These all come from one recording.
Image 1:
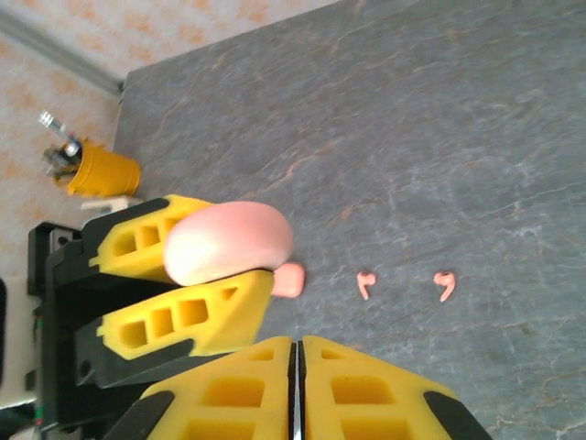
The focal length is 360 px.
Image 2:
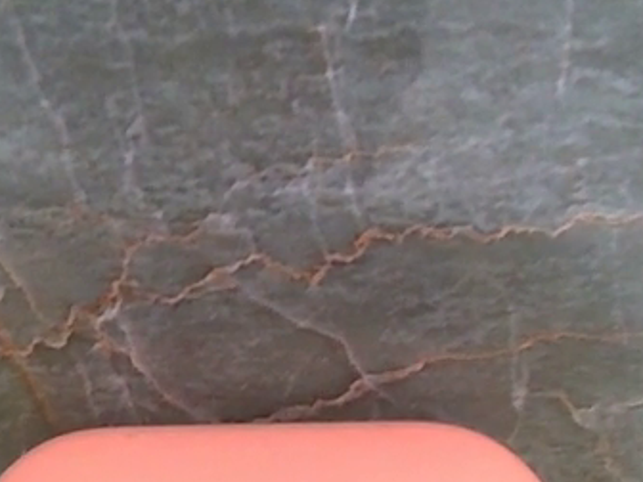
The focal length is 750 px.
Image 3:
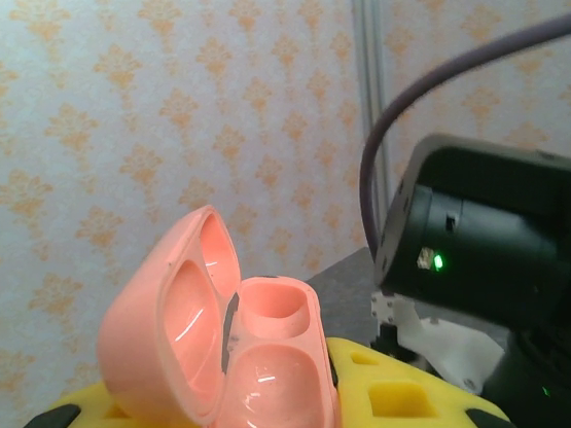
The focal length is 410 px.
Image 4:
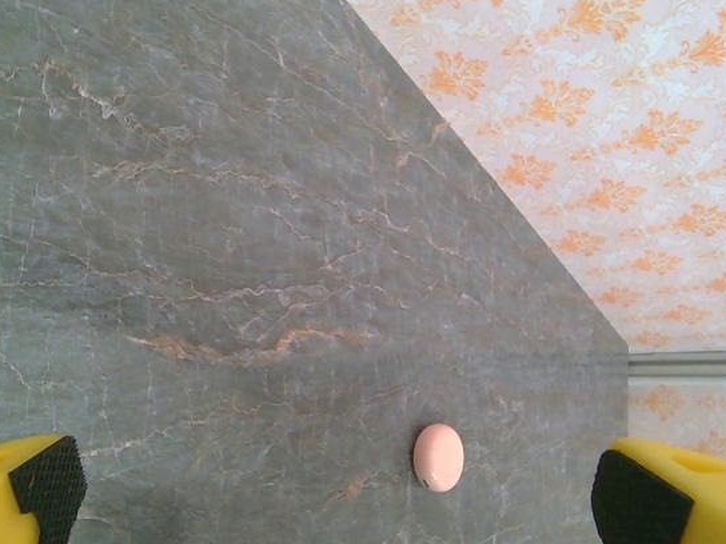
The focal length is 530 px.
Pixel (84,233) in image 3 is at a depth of 48 cm.
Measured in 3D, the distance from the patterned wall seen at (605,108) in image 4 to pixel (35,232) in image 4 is 45 cm.
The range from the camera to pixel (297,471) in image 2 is 7 cm.
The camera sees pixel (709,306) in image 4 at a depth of 70 cm.
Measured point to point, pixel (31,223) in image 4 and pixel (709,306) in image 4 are 77 cm apart.
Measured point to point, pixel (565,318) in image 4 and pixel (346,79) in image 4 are 43 cm apart.
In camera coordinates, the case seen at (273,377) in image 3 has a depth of 7 cm.
